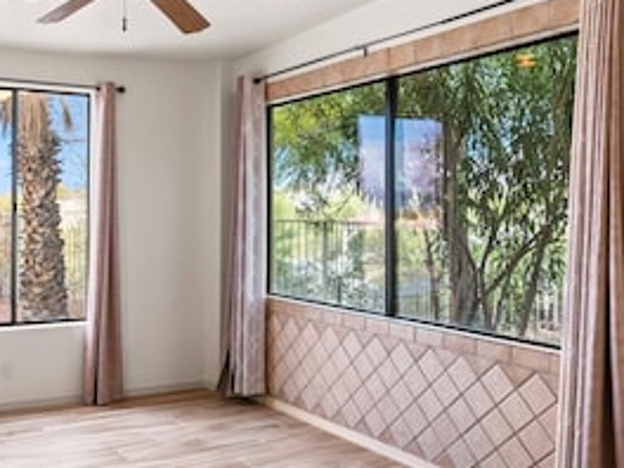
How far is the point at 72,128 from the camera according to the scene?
5134 millimetres

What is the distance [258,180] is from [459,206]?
173 cm

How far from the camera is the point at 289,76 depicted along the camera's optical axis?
4955 mm

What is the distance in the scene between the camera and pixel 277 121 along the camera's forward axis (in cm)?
526

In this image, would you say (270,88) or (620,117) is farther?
(270,88)

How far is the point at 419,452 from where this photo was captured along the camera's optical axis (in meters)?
4.05

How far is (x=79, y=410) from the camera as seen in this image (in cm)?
488

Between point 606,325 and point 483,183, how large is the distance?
106 centimetres

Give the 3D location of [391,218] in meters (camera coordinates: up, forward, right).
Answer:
(0.10, 4.32, 0.42)

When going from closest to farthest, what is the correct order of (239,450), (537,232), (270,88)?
(537,232), (239,450), (270,88)

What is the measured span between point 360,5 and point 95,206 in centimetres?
236

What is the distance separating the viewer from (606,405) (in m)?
2.97

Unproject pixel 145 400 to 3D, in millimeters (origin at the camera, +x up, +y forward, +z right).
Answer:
(-1281, 5251, -1294)

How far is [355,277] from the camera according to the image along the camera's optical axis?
4.59m

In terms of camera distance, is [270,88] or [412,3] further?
[270,88]

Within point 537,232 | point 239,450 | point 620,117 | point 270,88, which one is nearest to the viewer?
point 620,117

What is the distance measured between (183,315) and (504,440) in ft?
9.33

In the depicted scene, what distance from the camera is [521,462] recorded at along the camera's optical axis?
3515 millimetres

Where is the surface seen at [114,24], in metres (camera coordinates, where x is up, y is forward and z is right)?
(1.34, 4.24, -1.26)

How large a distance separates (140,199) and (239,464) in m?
2.31

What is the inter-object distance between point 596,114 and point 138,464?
9.36 feet

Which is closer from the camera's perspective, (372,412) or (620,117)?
(620,117)

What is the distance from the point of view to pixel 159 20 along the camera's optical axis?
4211mm
